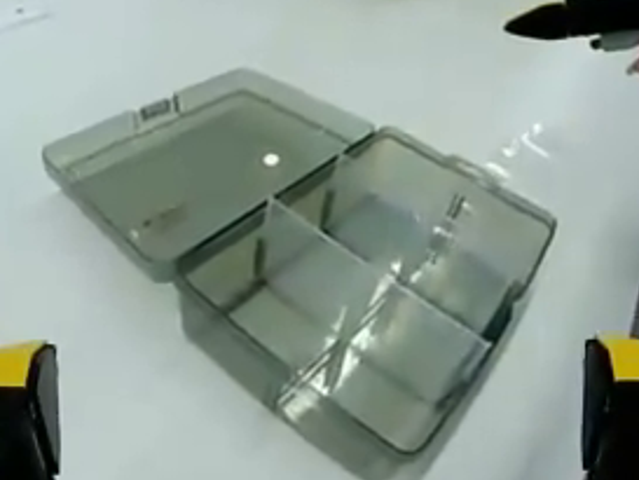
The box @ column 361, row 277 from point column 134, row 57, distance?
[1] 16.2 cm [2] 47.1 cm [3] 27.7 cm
[3] 27.7 cm
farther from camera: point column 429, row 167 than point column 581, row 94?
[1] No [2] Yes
[1] No
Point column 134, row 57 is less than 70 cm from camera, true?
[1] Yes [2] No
[1] Yes
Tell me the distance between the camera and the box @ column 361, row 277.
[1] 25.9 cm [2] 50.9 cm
[1] 25.9 cm
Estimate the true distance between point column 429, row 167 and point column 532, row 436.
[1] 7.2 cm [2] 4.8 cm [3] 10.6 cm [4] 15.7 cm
[4] 15.7 cm
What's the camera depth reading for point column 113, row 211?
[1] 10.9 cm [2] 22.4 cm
[2] 22.4 cm
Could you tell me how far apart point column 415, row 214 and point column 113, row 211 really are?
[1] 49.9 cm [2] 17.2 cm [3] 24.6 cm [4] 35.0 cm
[2] 17.2 cm
